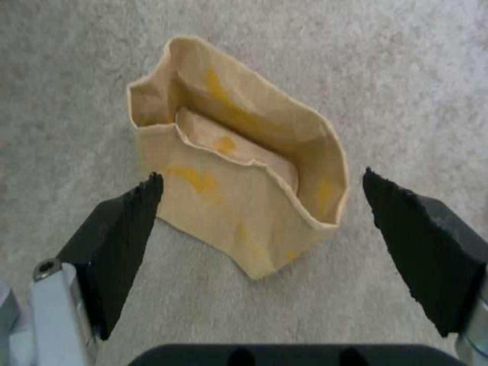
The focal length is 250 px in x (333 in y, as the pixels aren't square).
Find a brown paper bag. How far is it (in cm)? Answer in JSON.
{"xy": [239, 168], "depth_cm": 20.7}
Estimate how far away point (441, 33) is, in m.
0.31
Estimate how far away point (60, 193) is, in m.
0.24
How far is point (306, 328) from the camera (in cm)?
22.8
